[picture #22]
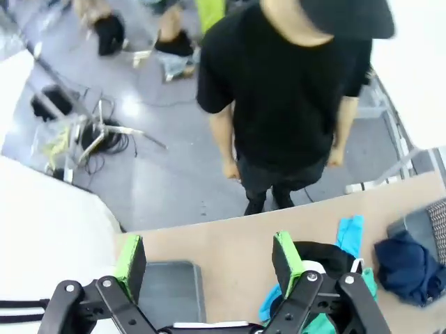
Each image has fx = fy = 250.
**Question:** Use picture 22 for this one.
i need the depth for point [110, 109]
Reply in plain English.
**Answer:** Relative to the camera, point [110, 109] sits at a depth of 2.08m.

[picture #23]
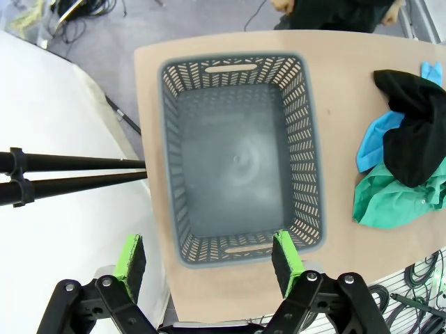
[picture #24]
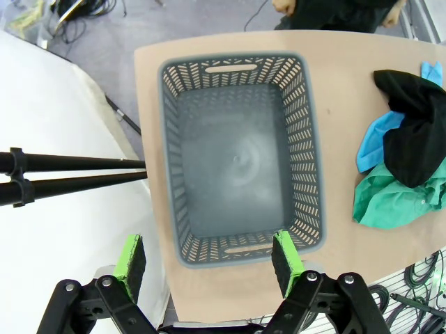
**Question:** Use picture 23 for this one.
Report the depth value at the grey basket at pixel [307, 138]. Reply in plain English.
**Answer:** The grey basket at pixel [307, 138] sits 0.38m from the camera.

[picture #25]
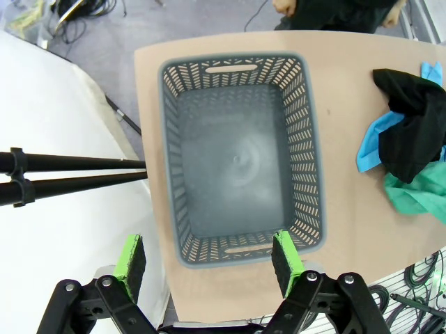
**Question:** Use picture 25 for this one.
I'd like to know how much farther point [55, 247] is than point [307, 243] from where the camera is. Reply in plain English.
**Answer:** The range offset of point [55, 247] beyond point [307, 243] is 0.12m.

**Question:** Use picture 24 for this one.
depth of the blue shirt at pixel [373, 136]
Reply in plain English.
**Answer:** Looking through the camera, the blue shirt at pixel [373, 136] is about 0.47m away.

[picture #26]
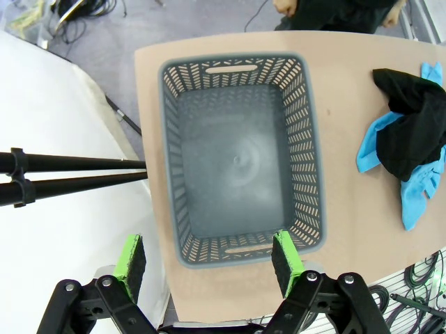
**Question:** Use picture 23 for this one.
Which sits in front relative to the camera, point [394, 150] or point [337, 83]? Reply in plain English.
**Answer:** The nearer to the camera, of point [394, 150] and point [337, 83], is point [394, 150].

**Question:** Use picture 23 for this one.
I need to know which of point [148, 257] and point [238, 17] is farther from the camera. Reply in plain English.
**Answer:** Looking at point [148, 257] and point [238, 17], the one further back is point [238, 17].

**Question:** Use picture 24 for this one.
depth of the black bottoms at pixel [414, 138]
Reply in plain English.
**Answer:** In camera coordinates, the black bottoms at pixel [414, 138] has a depth of 0.35m.

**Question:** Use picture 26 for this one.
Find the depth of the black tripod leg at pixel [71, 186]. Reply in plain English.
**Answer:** The black tripod leg at pixel [71, 186] is at a depth of 0.35m.

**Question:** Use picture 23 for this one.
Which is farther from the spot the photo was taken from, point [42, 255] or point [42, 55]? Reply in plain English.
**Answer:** Between point [42, 55] and point [42, 255], the one that lies farther from the camera is point [42, 55].

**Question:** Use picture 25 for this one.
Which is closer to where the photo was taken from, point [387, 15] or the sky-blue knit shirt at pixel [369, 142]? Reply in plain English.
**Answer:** Comparing point [387, 15] with the sky-blue knit shirt at pixel [369, 142], the nearer to the camera is the sky-blue knit shirt at pixel [369, 142].

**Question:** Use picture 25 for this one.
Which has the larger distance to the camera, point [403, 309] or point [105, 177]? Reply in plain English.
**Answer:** When point [403, 309] and point [105, 177] are compared by camera distance, the farther is point [403, 309].

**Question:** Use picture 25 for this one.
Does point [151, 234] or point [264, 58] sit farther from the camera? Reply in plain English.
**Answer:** Between point [151, 234] and point [264, 58], the one lying at greater depth is point [151, 234].

